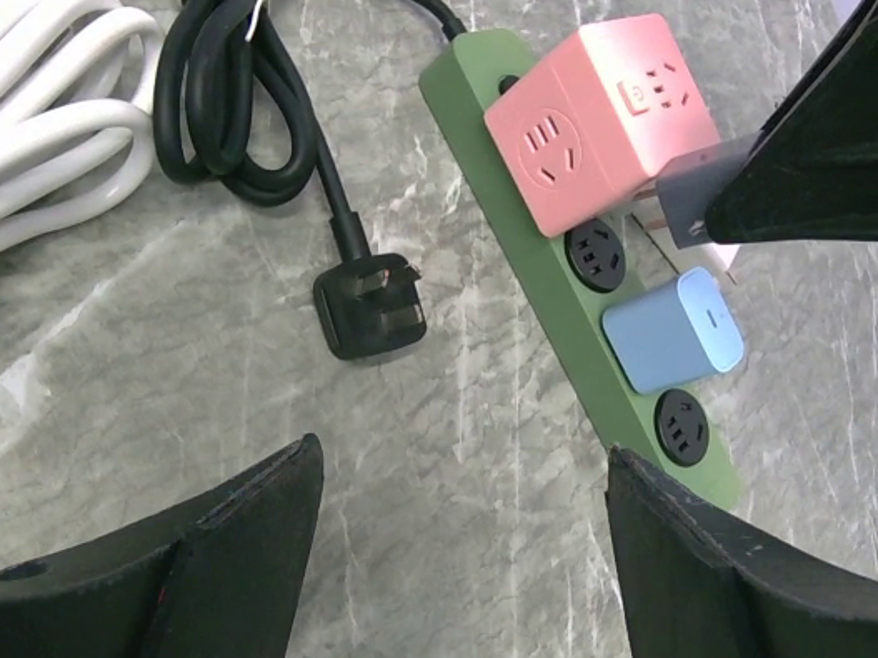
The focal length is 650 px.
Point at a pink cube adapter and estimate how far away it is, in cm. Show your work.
Pixel: (600, 127)
Edges: (505, 163), (688, 71)
Apparent span = √((688 − 505)² + (163 − 71)²) = 205 px
Real span ≈ 8.1 cm
Distance from the camera = focal length × real span ÷ apparent span = 650 × 8.1 ÷ 205 = 25.7 cm
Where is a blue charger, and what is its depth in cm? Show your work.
Pixel: (673, 330)
Edges: (619, 362), (729, 310)
Apparent span = √((729 − 619)² + (362 − 310)²) = 122 px
Real span ≈ 5.0 cm
Distance from the camera = focal length × real span ÷ apparent span = 650 × 5.0 ÷ 122 = 26.6 cm
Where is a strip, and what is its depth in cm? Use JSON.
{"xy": [717, 478], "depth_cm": 31.1}
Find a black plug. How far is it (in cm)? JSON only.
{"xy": [372, 310], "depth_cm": 23.3}
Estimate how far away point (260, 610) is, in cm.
11.2
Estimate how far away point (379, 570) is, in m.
0.23
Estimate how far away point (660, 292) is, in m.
0.26
